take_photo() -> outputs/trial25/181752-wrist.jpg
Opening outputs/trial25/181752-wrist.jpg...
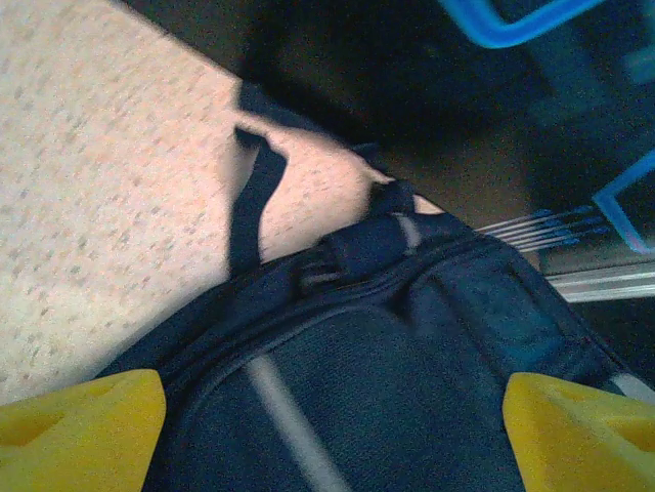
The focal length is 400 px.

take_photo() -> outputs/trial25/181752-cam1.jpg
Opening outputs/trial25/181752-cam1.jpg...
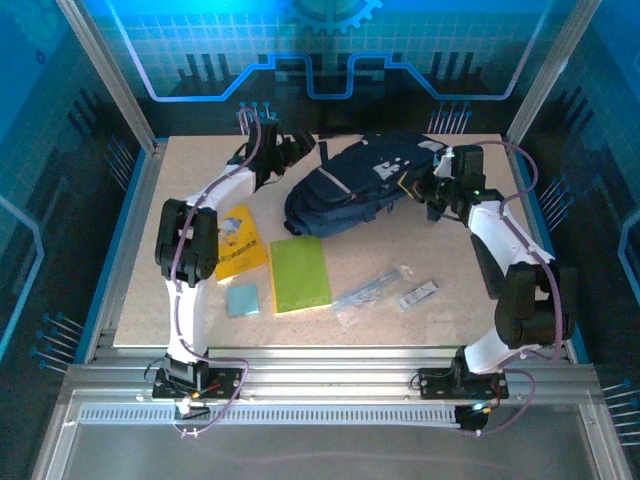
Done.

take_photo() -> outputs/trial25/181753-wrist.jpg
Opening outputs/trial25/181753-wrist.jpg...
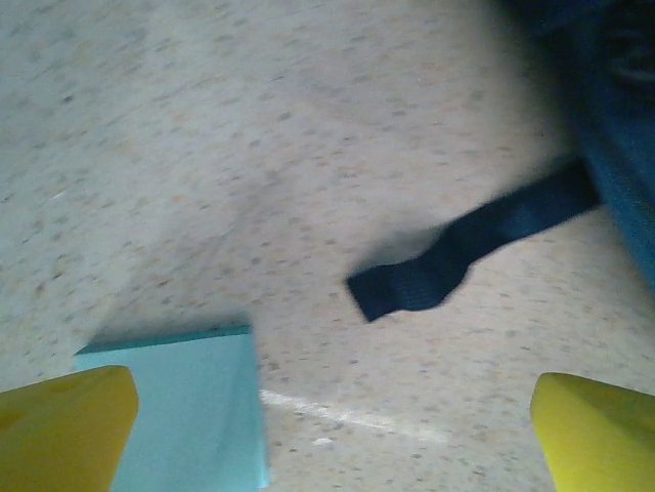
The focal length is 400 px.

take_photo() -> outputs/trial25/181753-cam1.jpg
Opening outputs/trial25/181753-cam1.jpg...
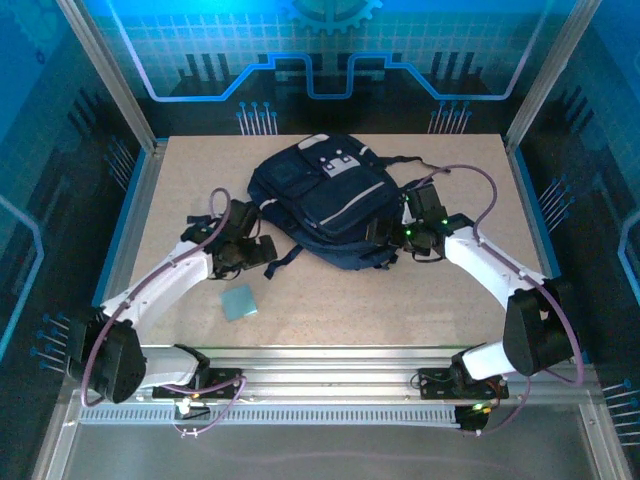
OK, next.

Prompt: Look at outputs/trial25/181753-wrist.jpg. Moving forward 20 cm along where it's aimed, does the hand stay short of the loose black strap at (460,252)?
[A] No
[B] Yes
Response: A

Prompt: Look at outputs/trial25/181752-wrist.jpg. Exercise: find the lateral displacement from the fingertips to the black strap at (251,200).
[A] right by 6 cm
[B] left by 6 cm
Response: B

